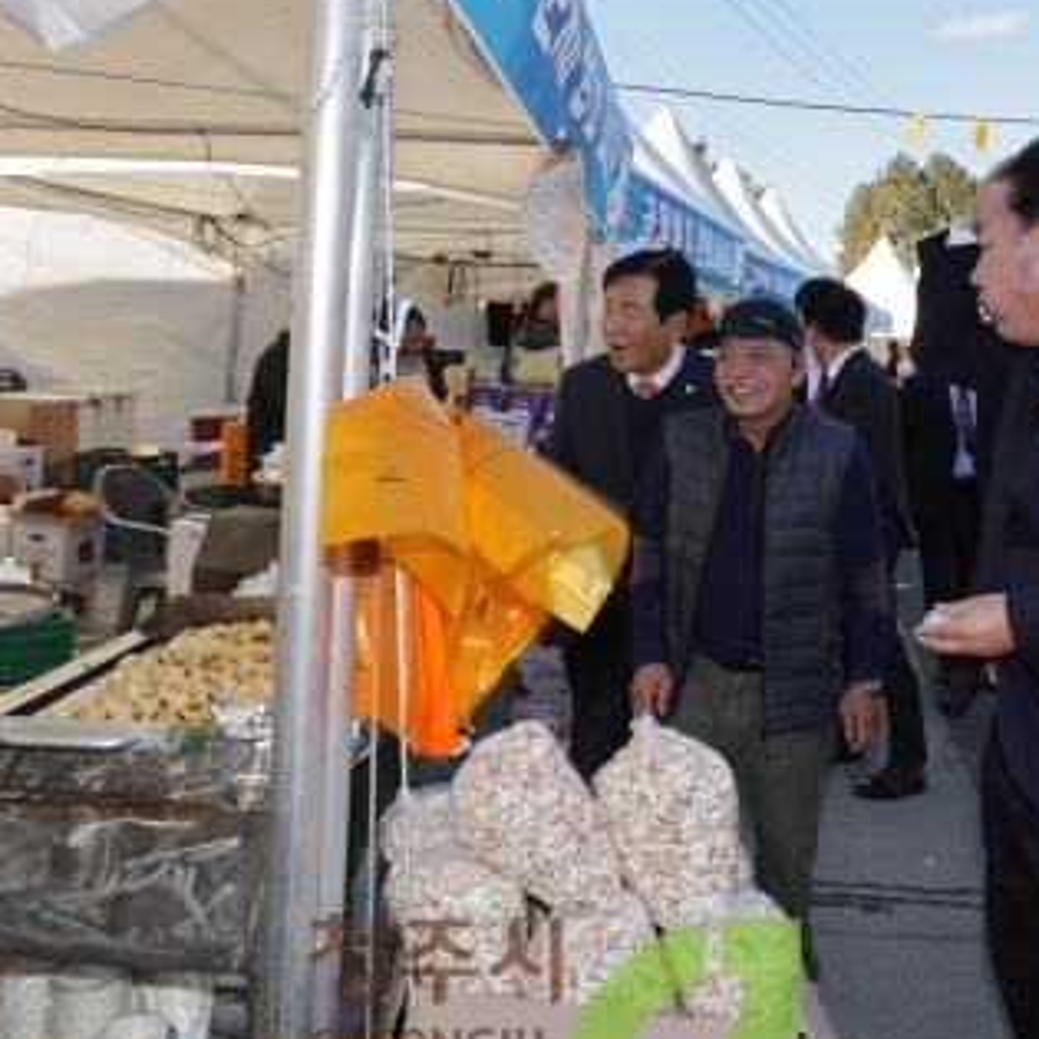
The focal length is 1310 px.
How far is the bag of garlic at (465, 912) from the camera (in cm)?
214.5
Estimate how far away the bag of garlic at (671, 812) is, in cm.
230.5
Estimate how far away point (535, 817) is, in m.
2.270
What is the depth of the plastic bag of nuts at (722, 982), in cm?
207.8
